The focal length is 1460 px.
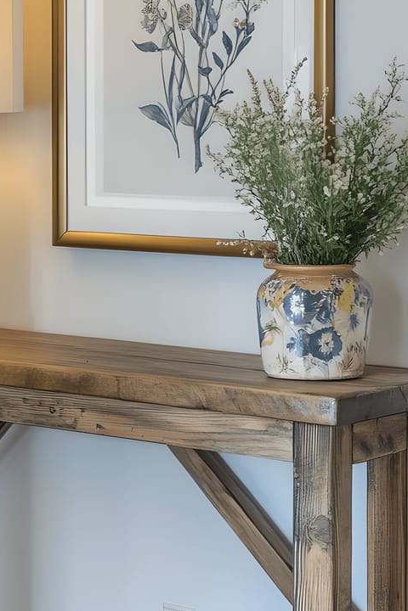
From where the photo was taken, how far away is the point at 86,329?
282 cm

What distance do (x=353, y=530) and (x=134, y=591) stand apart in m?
0.50

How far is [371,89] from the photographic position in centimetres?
244

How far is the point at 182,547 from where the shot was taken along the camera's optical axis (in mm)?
2734

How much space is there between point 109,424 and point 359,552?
523mm

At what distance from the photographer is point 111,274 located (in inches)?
109

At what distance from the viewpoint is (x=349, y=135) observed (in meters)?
2.27

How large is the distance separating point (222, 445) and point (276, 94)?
1.86 ft

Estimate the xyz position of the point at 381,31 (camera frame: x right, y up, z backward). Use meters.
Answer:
(0.29, 0.45, -2.42)

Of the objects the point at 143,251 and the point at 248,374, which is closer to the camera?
the point at 248,374

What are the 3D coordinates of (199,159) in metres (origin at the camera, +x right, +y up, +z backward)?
(-0.01, 0.26, -2.62)

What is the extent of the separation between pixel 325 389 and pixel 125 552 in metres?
0.83

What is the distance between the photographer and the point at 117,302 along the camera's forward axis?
2.78 meters

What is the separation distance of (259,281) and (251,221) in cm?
11

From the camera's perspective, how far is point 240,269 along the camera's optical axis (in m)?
2.62

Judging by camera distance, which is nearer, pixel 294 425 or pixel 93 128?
pixel 294 425

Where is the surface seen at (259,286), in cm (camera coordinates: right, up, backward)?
(9, 3, -239)

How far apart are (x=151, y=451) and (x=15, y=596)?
477 mm

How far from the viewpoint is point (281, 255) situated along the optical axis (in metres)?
2.26

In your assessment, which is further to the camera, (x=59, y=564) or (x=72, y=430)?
(x=59, y=564)

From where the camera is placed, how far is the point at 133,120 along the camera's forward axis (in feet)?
8.82
